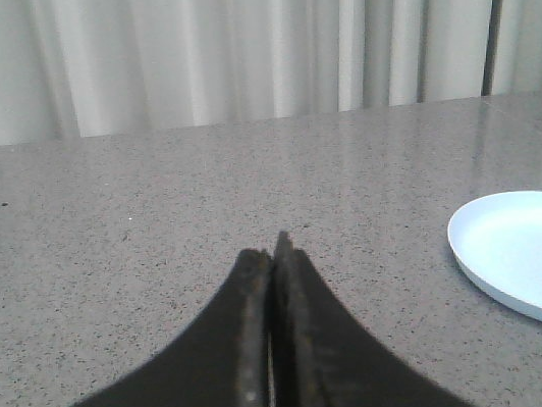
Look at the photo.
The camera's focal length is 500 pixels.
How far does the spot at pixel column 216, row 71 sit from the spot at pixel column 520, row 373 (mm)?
594

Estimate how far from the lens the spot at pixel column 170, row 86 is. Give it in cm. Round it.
78

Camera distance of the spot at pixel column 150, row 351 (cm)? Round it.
37

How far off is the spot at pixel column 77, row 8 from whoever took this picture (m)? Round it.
0.68

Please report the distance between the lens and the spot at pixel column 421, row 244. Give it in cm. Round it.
46

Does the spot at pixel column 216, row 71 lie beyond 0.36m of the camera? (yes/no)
Yes.

